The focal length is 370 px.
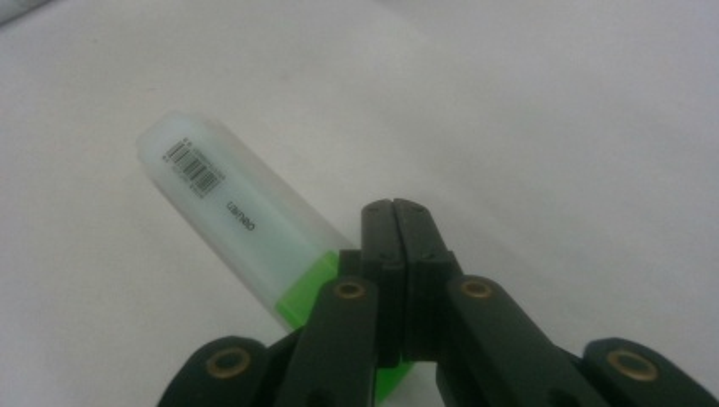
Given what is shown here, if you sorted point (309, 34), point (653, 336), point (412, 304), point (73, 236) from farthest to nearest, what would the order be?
point (309, 34), point (73, 236), point (653, 336), point (412, 304)

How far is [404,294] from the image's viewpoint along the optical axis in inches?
3.05

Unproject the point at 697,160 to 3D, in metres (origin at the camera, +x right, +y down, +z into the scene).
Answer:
(0.121, -0.016, 0.131)

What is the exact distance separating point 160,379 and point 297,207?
0.070m

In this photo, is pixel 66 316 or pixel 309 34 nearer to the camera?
pixel 66 316

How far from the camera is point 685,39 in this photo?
148 mm

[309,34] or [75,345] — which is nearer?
[75,345]

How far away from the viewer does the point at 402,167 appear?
0.446 ft

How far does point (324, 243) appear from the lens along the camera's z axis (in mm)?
126

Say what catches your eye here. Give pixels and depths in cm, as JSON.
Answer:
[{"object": "highlighter", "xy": [229, 207], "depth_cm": 12.2}]

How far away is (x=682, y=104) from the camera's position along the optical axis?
13.8 cm

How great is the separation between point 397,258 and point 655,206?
4.19 inches

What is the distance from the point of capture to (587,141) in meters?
0.135

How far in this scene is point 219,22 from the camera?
0.163 metres

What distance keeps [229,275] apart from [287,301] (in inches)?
1.69

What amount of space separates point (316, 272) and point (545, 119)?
104mm

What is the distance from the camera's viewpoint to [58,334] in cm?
12.3

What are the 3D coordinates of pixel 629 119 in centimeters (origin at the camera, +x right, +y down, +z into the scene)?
(10.2, -3.2, 13.7)
